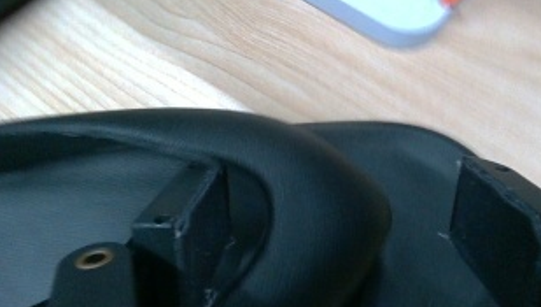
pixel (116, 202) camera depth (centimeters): 13.6
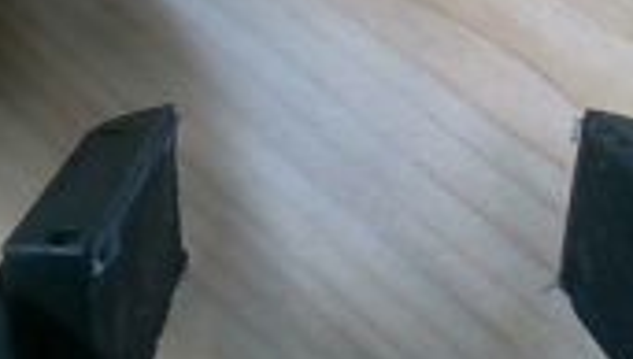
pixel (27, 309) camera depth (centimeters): 6.9
